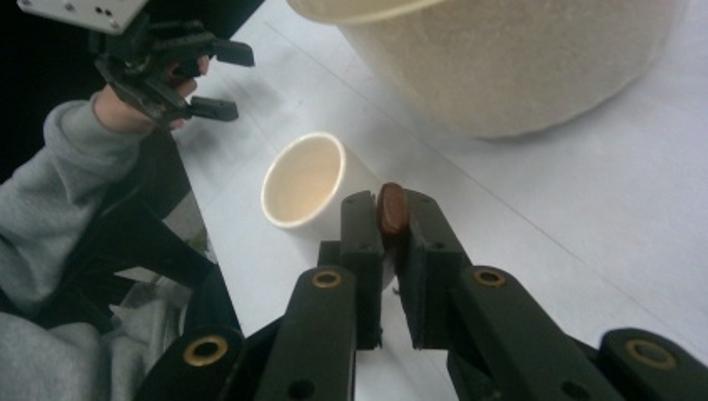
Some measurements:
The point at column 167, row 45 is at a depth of 35.5 centimetres.
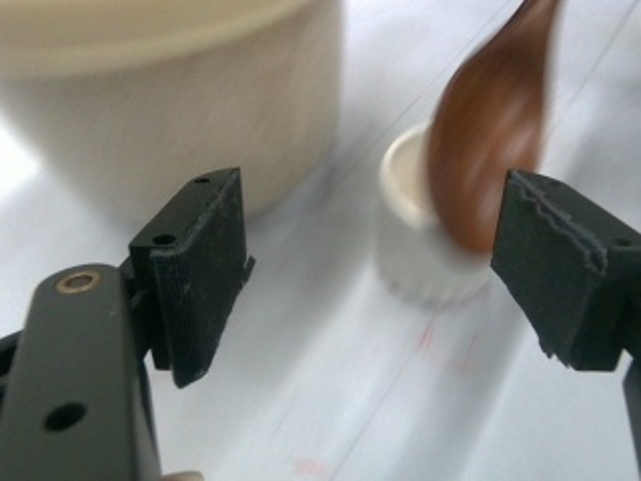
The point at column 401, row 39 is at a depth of 35.0 centimetres.
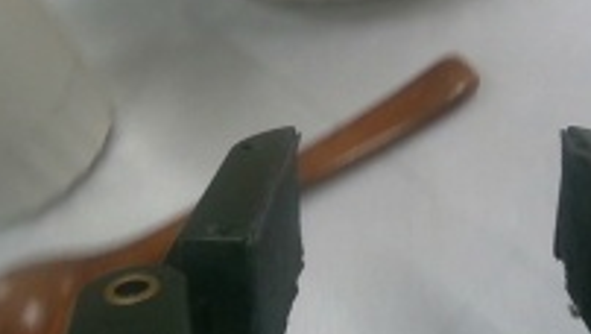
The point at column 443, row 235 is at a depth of 16.6 centimetres.
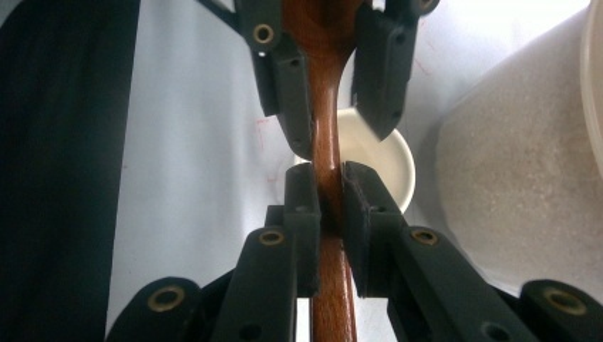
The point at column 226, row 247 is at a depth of 19.8 centimetres.
